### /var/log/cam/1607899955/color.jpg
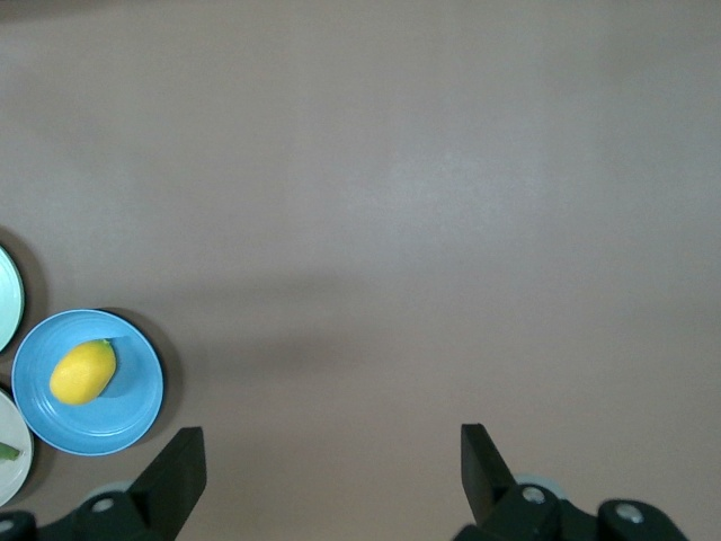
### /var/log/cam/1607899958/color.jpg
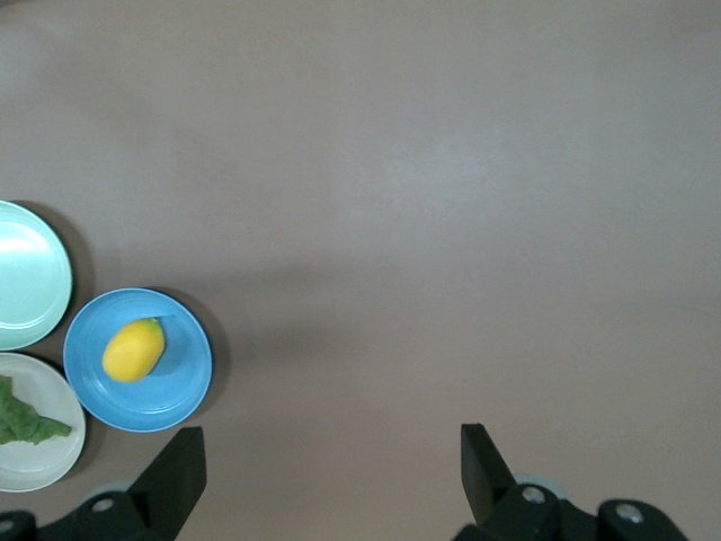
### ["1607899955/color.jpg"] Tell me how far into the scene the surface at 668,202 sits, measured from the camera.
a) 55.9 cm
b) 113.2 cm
a) 55.9 cm

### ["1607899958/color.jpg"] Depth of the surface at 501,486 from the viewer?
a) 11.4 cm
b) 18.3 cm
a) 11.4 cm

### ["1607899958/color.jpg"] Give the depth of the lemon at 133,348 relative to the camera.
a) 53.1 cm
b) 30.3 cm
a) 53.1 cm

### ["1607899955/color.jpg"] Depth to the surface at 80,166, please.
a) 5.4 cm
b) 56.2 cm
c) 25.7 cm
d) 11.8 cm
b) 56.2 cm

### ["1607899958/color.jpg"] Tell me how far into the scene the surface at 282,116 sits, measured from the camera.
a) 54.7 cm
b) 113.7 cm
a) 54.7 cm

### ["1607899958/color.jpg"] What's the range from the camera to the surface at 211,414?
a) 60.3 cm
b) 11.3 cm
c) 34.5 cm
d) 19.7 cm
a) 60.3 cm

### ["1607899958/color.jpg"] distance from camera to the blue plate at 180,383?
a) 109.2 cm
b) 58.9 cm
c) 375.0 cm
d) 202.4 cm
b) 58.9 cm

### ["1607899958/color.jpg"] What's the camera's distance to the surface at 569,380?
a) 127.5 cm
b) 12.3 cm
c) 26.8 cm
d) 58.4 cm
d) 58.4 cm

